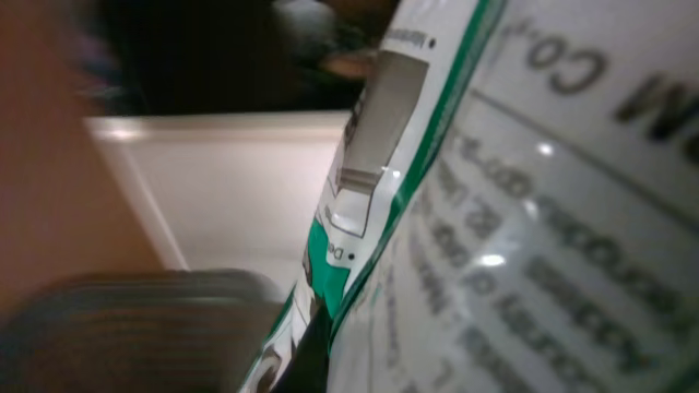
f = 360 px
- Find the depth of pixel (187, 215).
a) 1.29 metres b) 0.68 metres
- b) 0.68 metres
- Which of pixel (187, 165) and pixel (102, 305) is at the front, depth-wise?
a) pixel (102, 305) b) pixel (187, 165)
- a) pixel (102, 305)
- Please tell me the depth of pixel (198, 377) as seen from the camera.
a) 0.49 metres b) 0.24 metres c) 0.11 metres
- a) 0.49 metres
